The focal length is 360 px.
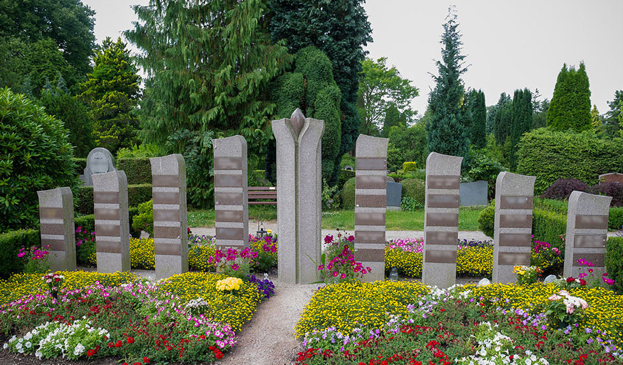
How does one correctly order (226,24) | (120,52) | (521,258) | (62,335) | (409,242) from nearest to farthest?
1. (62,335)
2. (521,258)
3. (409,242)
4. (226,24)
5. (120,52)

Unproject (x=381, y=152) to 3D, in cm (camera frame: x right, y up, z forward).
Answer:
(120, 50, 621)

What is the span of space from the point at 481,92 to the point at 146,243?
97.1ft

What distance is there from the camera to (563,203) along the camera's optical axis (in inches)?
329

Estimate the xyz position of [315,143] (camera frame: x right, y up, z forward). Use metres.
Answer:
(0.07, 0.67, 6.32)

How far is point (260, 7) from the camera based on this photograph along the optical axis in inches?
569

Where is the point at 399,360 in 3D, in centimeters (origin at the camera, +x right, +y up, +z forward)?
(88, -178, 364)

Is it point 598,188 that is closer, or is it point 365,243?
point 365,243

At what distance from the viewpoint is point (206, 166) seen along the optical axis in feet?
51.2

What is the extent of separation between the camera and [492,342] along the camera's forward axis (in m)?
3.79

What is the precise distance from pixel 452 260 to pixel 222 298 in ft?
12.4

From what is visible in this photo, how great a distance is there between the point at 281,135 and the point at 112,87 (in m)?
27.5

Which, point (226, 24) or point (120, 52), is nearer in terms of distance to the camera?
point (226, 24)

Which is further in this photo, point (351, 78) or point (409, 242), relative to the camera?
point (351, 78)

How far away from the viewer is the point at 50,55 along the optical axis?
2769 cm

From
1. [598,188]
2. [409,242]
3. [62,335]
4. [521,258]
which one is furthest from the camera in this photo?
[598,188]

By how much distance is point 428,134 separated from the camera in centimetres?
1672

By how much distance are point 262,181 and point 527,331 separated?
12.9 metres

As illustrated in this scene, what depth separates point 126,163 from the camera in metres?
16.0

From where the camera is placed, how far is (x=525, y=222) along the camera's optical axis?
19.6 ft

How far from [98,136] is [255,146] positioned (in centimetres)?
1828

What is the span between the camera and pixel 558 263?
689cm

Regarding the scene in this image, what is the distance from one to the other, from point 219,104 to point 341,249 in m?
9.88
